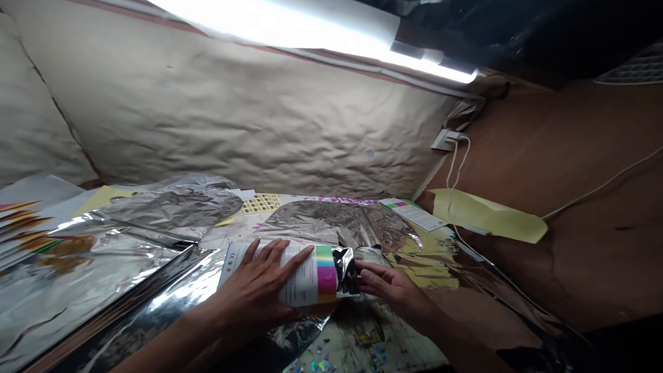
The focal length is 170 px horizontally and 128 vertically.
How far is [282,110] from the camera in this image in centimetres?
48.8

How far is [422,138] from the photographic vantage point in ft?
2.150

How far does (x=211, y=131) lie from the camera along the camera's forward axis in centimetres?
48.9

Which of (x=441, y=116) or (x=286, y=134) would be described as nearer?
(x=286, y=134)

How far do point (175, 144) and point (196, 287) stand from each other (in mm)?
508

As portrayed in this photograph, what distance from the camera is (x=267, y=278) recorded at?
0.251m

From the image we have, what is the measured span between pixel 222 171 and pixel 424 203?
2.758 ft

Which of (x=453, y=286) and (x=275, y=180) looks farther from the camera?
(x=275, y=180)

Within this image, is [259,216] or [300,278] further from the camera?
[259,216]

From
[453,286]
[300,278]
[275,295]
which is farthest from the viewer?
[453,286]

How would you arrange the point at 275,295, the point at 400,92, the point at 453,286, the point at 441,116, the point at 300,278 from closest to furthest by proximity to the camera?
the point at 275,295 < the point at 300,278 < the point at 453,286 < the point at 400,92 < the point at 441,116

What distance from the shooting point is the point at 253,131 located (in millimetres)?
511

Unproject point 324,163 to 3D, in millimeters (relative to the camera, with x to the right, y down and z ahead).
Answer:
(-27, -108, 627)

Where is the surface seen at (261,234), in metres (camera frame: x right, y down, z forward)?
(-0.187, 0.170, 0.442)

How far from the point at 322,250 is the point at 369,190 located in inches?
19.46

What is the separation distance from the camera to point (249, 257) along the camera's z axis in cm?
28.5

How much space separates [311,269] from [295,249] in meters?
0.058

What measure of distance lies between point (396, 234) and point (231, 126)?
0.669m

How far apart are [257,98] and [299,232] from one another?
0.501 m

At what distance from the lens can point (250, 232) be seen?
0.443m

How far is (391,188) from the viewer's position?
78.1cm

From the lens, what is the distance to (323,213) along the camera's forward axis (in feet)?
2.054

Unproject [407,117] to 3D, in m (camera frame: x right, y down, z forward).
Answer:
(0.245, -0.297, 0.584)
